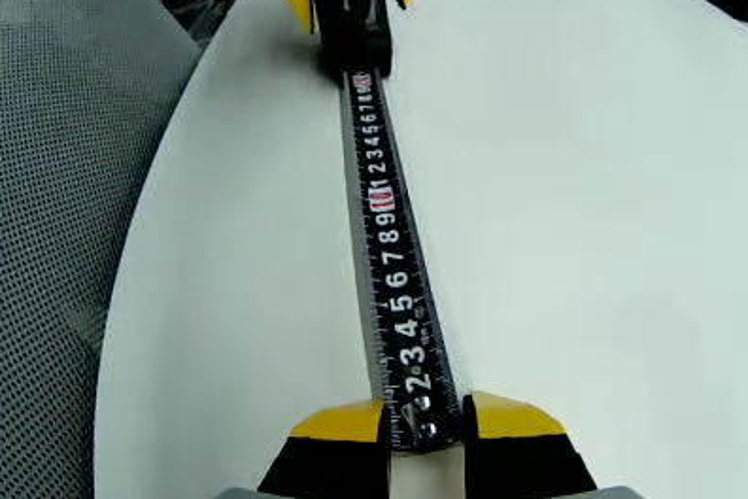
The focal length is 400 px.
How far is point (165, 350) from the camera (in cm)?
14.3
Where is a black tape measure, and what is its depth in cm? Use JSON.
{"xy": [414, 380], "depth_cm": 12.0}
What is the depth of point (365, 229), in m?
0.164
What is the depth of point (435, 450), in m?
0.108
